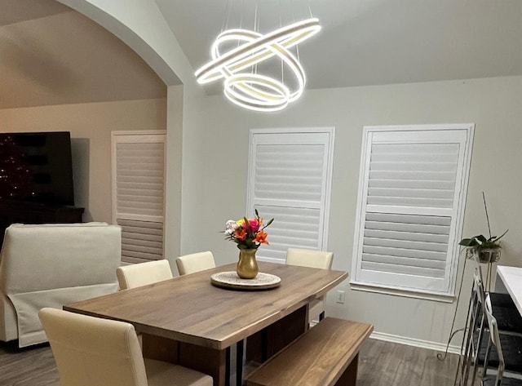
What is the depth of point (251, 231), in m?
2.309
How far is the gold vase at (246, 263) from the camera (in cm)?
238.9
